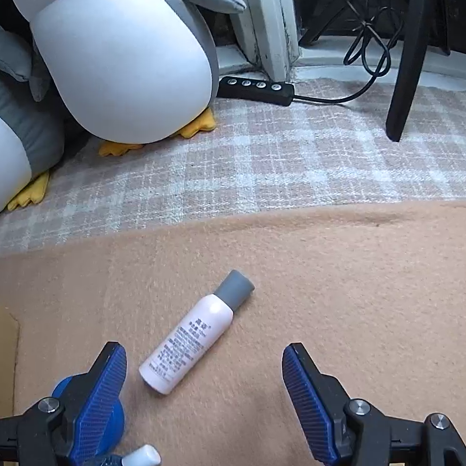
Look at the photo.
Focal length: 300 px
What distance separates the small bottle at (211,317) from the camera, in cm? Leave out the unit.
13.9
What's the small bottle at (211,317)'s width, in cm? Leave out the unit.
1.9
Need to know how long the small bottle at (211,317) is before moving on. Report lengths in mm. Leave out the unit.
71
